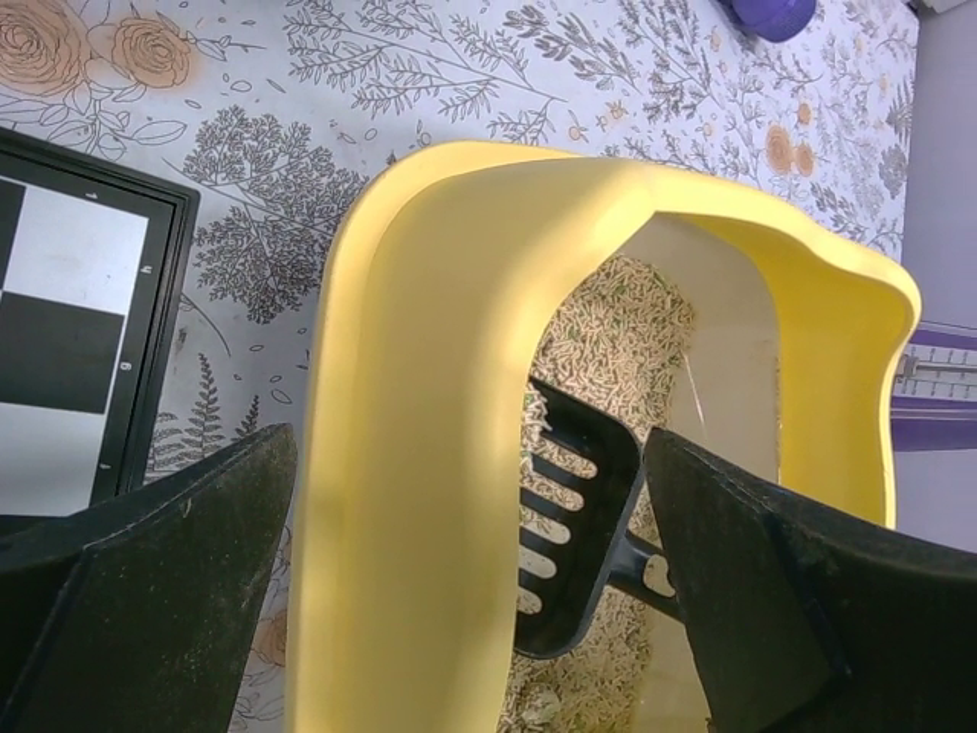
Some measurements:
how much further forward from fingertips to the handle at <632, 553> 1.6 cm.
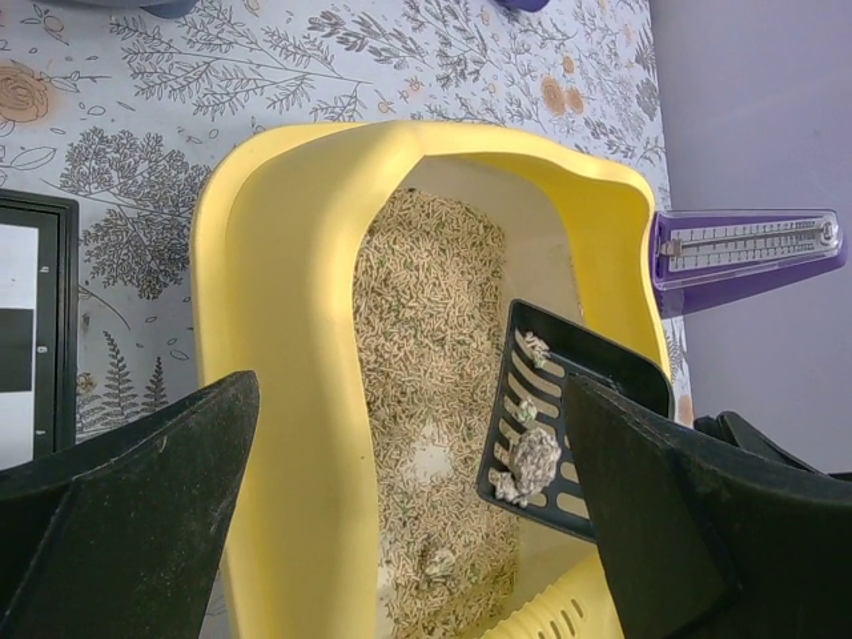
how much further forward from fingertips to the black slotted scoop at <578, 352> 8.1 cm.
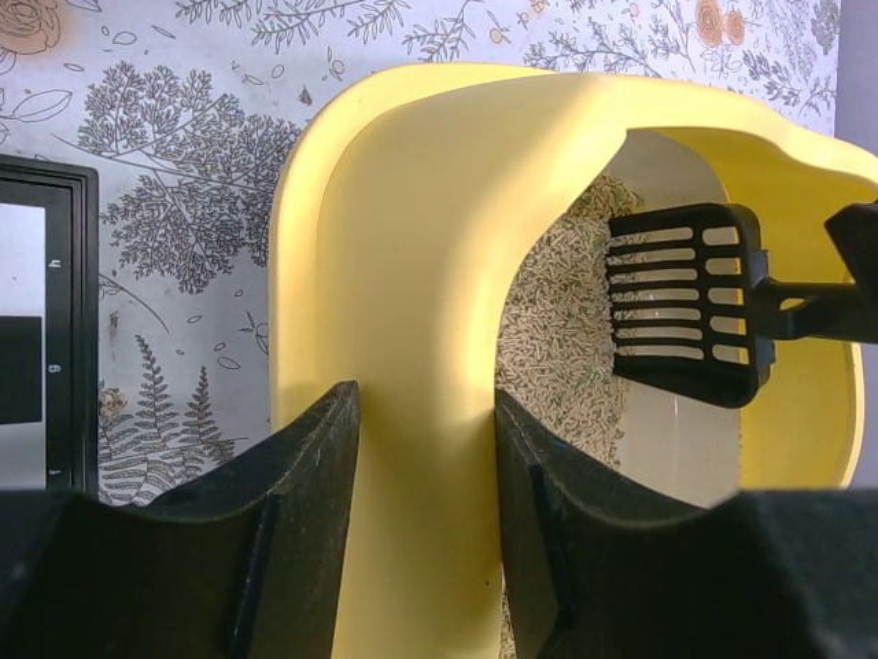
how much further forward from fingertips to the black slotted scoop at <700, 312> 10.8 cm.
